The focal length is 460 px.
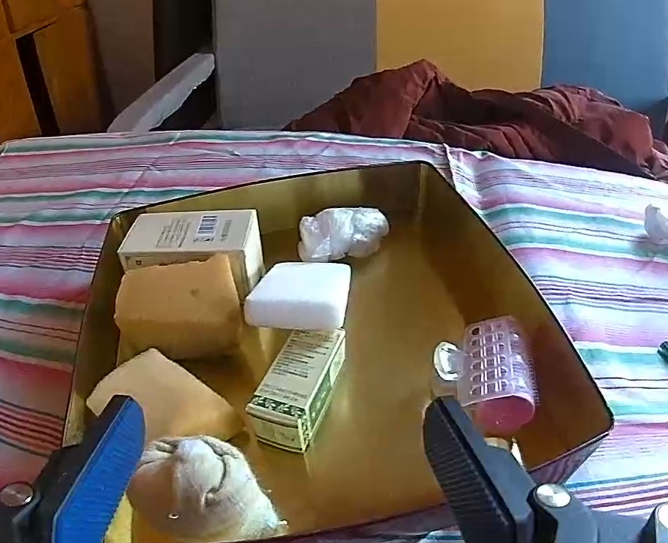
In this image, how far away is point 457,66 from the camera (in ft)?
3.018

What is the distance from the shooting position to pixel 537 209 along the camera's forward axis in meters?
0.429

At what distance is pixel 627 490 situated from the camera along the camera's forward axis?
0.693 ft

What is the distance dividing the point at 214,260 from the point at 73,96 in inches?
45.78

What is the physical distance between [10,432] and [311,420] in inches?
8.29

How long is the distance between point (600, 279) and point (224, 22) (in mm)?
952

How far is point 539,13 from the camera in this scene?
0.832m

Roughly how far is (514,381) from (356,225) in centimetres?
17.5

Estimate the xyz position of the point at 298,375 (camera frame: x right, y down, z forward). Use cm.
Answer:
(-1.9, 5.6, 24.3)

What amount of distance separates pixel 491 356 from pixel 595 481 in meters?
0.103

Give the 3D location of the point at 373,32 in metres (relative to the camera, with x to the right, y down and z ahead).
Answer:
(0.097, -0.517, 0.910)

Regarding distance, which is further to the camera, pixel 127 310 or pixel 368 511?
pixel 127 310

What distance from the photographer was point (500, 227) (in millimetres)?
415

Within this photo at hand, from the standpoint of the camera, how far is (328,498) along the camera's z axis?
22.5 cm

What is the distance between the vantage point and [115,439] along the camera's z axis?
0.090 meters

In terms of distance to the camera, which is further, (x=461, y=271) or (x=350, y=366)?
(x=461, y=271)

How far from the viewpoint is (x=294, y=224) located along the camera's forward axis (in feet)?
1.300

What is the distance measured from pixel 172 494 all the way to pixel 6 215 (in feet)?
1.596

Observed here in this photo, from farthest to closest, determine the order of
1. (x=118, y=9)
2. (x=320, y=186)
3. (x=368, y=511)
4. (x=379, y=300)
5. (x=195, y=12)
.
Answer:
(x=118, y=9) > (x=195, y=12) > (x=320, y=186) > (x=379, y=300) > (x=368, y=511)

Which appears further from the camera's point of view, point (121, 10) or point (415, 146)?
point (121, 10)

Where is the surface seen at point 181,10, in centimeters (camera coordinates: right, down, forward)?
(-36.6, -65.8, 98.2)

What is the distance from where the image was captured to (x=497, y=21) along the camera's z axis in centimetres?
85.8

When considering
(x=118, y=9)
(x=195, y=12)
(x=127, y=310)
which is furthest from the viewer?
(x=118, y=9)
